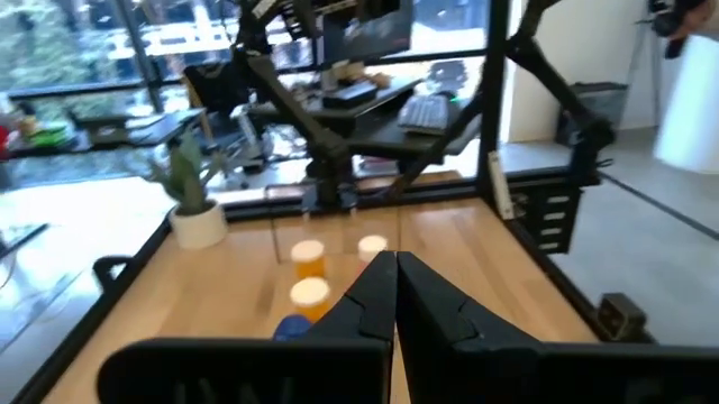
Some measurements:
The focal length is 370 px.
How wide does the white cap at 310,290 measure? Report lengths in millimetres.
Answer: Looks like 46 mm.
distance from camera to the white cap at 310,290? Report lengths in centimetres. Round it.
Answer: Depth: 45 cm.
